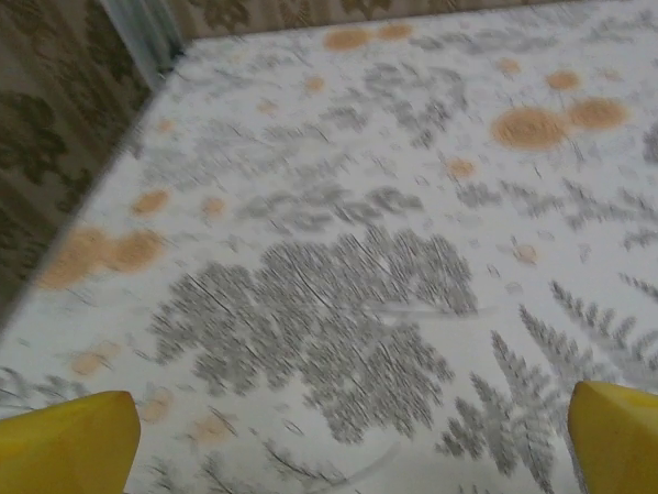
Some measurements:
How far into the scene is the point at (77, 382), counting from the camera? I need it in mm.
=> 201
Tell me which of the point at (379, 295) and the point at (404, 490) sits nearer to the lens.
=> point at (404, 490)
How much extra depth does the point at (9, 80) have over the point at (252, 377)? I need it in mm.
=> 127
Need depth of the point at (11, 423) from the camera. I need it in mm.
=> 79
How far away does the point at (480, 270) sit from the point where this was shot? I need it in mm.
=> 198
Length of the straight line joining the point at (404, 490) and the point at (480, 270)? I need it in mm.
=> 100
